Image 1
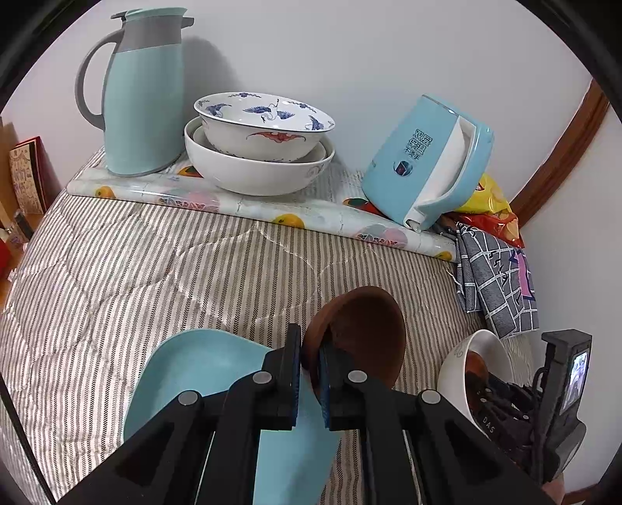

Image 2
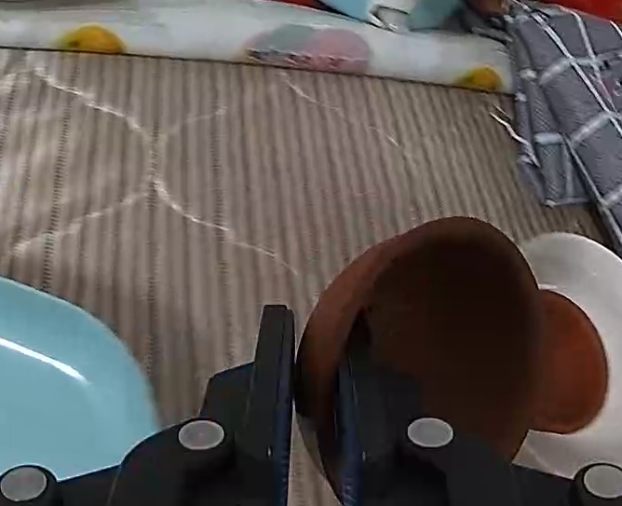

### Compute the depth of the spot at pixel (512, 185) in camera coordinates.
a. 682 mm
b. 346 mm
b

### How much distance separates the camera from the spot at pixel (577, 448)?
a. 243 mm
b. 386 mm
a

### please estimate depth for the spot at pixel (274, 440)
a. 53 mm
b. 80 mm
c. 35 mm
b

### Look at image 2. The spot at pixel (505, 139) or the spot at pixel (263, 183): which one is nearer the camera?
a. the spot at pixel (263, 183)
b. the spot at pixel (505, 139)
a

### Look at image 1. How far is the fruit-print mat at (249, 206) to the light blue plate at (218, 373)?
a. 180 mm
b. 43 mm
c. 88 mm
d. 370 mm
a

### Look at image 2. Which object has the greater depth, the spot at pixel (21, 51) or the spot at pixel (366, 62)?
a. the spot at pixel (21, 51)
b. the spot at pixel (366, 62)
b

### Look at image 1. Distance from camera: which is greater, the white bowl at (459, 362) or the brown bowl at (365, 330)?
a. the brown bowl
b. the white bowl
b

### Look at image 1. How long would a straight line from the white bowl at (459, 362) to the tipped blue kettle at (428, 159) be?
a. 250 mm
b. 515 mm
a

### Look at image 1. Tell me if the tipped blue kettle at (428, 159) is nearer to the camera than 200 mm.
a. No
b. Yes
a

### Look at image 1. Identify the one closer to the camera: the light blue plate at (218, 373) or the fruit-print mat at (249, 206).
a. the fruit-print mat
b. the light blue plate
b

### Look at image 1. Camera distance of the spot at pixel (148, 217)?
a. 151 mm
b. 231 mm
b

